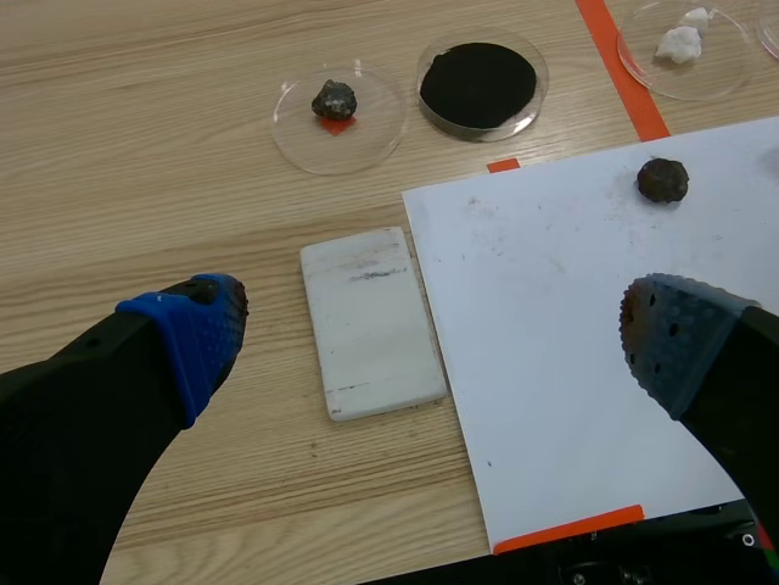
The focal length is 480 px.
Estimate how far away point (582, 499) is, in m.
0.235
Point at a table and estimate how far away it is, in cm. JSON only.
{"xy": [147, 146], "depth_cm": 32.4}
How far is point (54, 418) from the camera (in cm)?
6.2
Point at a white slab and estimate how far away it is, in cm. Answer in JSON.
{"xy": [371, 319], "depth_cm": 26.3}
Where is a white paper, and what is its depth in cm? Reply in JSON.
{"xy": [548, 317], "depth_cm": 26.8}
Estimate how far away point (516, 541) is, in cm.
23.0
